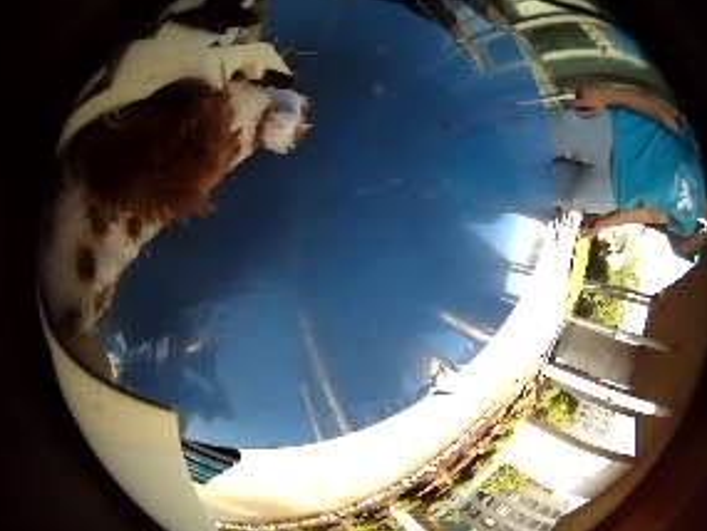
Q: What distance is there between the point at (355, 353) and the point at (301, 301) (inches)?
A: 2.4 in
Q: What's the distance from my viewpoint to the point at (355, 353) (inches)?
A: 5.4 in
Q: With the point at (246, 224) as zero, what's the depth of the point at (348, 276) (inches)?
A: 1.1 in
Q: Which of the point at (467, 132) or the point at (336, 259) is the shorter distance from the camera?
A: the point at (336, 259)
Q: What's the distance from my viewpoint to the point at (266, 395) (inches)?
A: 4.4 in
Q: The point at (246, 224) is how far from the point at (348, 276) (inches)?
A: 2.6 in
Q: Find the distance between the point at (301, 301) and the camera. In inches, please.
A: 4.4 in
